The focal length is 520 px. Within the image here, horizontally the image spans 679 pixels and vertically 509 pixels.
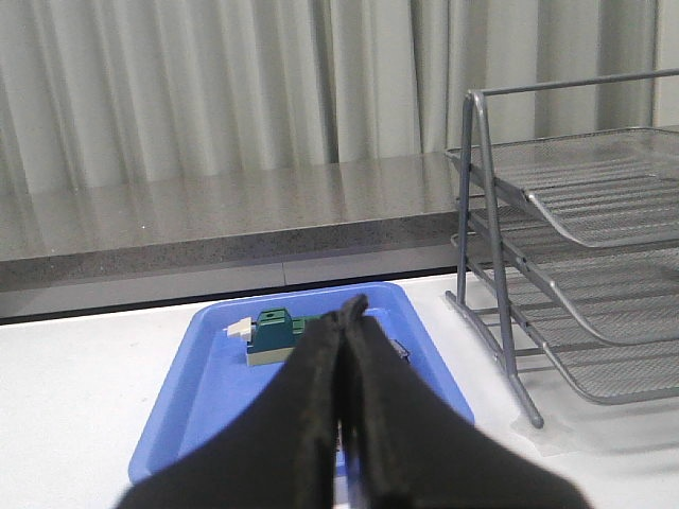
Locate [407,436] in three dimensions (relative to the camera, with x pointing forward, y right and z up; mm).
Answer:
(69, 9, -27)

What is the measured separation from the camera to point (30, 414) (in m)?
0.527

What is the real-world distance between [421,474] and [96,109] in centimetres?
138.5

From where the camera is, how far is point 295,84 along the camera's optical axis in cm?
127.2

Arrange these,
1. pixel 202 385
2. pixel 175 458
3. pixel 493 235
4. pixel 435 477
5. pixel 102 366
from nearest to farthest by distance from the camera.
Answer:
pixel 435 477, pixel 175 458, pixel 493 235, pixel 202 385, pixel 102 366

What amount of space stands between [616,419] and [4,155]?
136.9 centimetres

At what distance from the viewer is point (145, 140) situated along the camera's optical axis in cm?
128.1

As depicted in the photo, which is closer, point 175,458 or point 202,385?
point 175,458

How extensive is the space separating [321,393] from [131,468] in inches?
14.52

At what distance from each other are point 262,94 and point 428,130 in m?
0.418

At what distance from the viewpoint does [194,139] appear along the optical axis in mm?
1290

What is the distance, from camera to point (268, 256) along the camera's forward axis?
75.4 centimetres

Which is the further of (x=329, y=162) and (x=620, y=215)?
(x=329, y=162)

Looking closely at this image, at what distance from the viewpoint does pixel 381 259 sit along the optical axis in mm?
769

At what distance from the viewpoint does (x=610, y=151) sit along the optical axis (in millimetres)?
672

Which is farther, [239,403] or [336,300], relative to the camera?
[336,300]

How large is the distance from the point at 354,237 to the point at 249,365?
26.1 cm

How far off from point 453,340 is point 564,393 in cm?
13.7

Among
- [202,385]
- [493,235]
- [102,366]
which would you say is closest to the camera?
[493,235]

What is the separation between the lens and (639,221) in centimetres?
41.9

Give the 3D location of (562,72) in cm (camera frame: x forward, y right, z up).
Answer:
(130.7, 55.5, 39.5)

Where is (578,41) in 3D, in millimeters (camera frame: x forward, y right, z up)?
(1270, 577, 457)

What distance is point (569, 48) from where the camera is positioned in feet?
4.213
